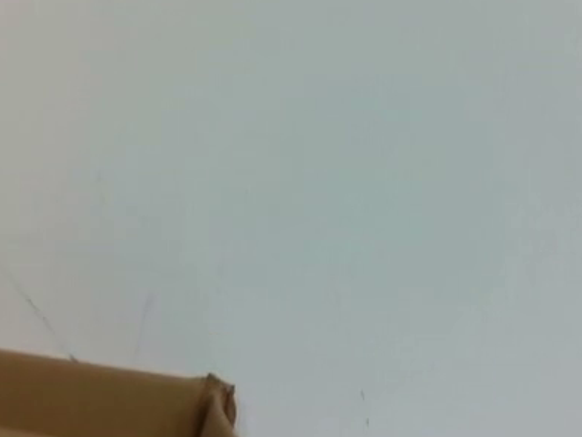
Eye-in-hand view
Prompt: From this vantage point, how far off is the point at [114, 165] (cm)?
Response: 60.8 cm.

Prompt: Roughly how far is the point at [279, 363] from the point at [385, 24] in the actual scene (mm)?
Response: 243 mm.

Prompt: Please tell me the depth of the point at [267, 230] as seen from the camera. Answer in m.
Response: 0.608 m.

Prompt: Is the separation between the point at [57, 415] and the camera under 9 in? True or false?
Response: False.

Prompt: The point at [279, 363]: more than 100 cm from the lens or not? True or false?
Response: False.

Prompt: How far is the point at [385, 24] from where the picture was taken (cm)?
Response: 61.8 cm.

